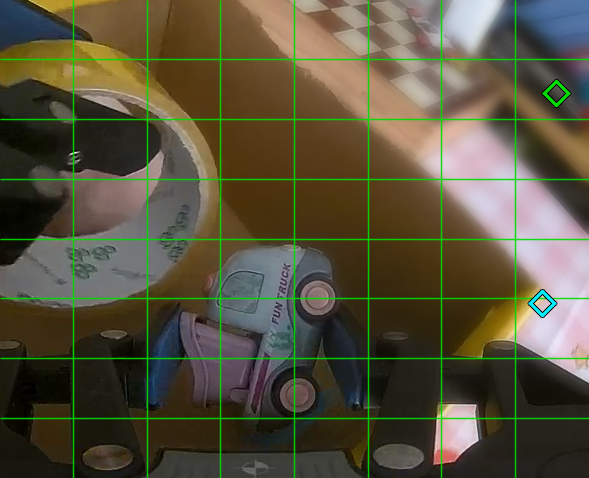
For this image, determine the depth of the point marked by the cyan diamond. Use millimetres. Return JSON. {"answer_mm": 324}
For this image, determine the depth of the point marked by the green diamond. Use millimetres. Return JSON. {"answer_mm": 416}
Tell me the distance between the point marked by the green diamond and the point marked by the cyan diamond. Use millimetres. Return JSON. {"answer_mm": 220}
